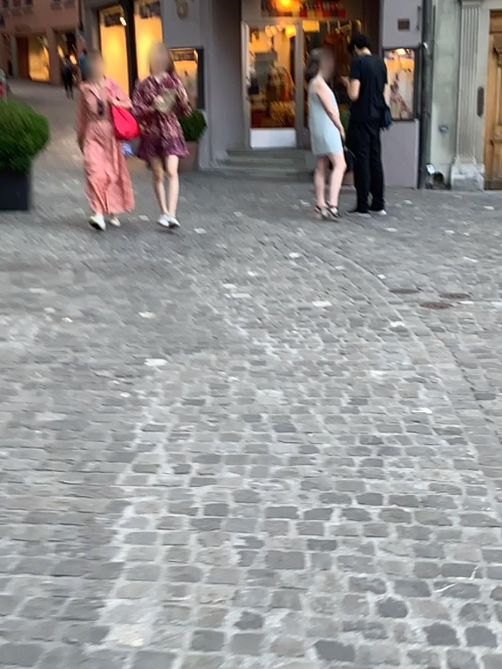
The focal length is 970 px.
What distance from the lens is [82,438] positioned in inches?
141

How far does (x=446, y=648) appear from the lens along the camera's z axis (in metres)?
2.26

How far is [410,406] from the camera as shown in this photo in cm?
398

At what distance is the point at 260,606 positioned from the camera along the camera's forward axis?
2.44 meters

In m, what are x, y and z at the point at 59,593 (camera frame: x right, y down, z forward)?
(-0.49, 0.66, 2.49)

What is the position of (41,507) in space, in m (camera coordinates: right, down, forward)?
(-0.64, 0.53, 3.00)

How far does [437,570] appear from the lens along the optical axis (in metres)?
2.63

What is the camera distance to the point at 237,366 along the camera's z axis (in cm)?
454

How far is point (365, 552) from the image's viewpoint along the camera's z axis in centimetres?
273

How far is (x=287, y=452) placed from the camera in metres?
3.47

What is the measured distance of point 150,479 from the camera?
322cm
